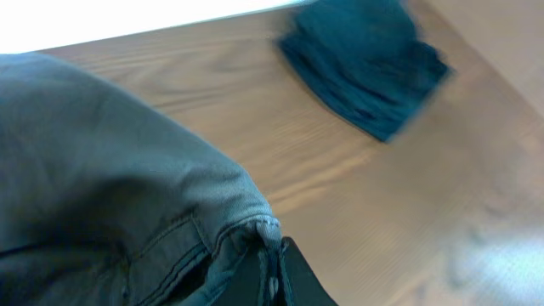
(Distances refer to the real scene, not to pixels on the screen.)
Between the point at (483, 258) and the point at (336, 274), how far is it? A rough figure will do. 265 millimetres
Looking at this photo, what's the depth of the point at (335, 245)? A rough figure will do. 363 millimetres
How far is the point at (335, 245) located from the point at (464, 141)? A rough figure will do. 382 millimetres
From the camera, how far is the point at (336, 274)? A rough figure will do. 346 millimetres
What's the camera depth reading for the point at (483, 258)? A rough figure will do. 429 millimetres
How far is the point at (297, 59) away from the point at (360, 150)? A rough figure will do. 185 millimetres
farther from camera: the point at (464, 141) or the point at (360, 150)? the point at (464, 141)
